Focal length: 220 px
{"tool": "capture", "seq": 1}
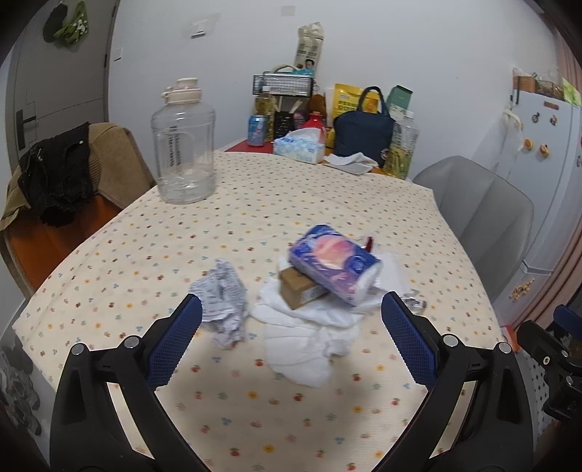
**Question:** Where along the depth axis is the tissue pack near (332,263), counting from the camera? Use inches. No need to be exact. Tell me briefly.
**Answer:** It's about 7 inches away.

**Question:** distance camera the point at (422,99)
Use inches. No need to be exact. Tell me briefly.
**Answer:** Roughly 32 inches.

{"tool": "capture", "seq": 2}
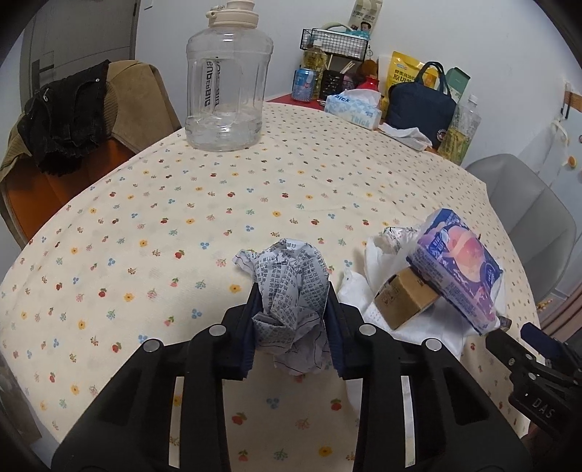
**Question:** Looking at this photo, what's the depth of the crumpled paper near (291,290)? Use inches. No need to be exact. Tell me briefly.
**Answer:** 4 inches.

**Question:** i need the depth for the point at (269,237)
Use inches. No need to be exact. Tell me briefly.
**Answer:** Depth: 7 inches.

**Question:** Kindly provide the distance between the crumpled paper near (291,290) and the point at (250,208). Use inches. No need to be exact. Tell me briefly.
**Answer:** Roughly 5 inches in a straight line.

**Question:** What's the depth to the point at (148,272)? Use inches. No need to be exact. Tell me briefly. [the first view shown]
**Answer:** I'd say 9 inches.

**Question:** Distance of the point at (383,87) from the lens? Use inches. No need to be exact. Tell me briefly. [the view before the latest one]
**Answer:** It's about 33 inches away.

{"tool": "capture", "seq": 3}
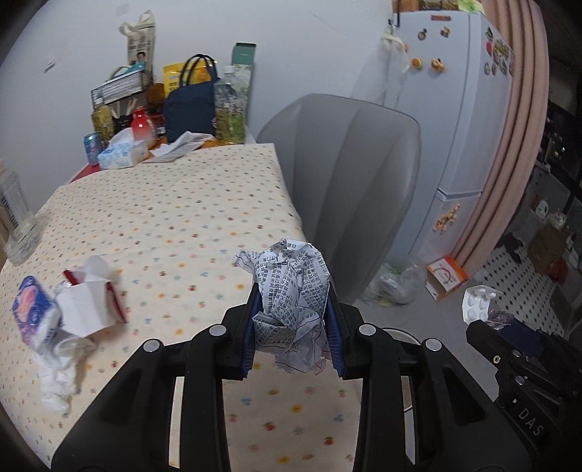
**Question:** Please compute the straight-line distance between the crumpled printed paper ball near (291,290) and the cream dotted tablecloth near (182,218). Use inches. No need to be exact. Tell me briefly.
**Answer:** It comes to 11 inches.

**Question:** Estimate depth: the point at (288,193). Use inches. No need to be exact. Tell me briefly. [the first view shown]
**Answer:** 18 inches from the camera.

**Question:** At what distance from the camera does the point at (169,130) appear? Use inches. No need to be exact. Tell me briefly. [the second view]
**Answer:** Somewhere near 16 inches.

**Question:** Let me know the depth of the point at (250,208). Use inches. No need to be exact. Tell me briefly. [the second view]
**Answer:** Roughly 8 inches.

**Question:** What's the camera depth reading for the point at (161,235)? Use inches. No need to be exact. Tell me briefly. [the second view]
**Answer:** Roughly 7 inches.

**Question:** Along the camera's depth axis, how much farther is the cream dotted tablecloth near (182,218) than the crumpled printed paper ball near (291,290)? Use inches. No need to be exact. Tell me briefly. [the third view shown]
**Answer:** Approximately 9 inches.

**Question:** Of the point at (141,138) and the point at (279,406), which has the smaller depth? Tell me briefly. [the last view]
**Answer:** The point at (279,406) is nearer the lens.

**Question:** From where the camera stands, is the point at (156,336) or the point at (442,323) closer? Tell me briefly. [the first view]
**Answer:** The point at (156,336) is the nearer one.

